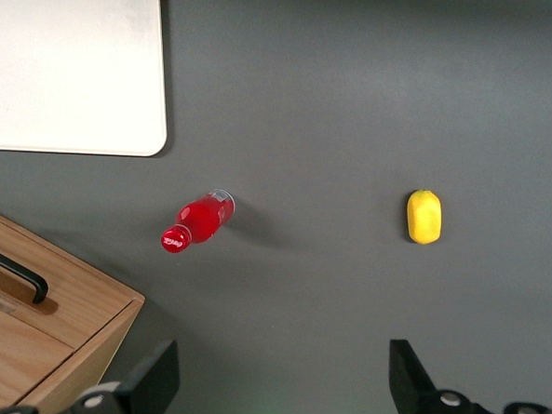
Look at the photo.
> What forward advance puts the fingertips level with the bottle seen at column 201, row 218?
About 11.4in
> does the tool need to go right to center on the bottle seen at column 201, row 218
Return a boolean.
False
